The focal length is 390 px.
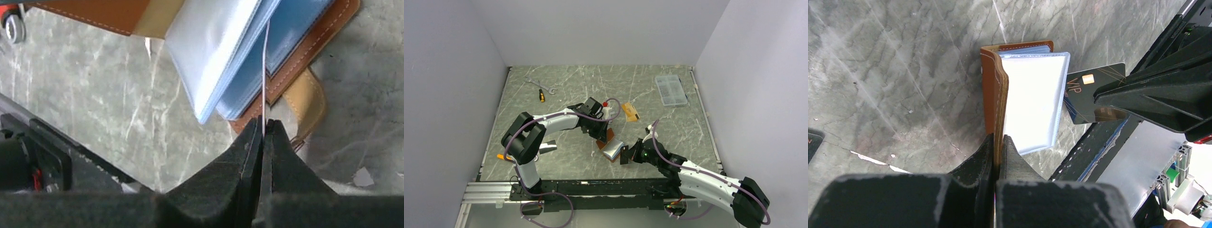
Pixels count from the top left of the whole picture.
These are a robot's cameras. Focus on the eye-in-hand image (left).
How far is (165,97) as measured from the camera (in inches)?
11.08

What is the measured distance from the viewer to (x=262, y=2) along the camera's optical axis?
0.148 metres

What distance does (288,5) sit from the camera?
15.5 centimetres

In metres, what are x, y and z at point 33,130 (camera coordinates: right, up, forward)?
(-0.193, -0.016, 0.510)

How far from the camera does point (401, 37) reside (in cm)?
14.1

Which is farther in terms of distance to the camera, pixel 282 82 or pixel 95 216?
pixel 282 82

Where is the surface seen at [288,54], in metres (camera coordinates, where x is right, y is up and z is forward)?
(0.039, 0.026, 0.172)

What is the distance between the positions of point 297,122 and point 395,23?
6.5cm

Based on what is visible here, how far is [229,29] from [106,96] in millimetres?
211

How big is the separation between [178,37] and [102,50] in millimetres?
152

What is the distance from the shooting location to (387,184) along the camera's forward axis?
15.9cm

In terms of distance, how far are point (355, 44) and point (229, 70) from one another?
55mm

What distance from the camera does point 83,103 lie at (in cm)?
39.3

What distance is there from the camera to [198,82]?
186 mm

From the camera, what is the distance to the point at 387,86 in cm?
14.9

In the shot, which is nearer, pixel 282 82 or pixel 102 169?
pixel 282 82

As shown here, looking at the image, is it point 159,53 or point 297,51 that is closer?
point 297,51
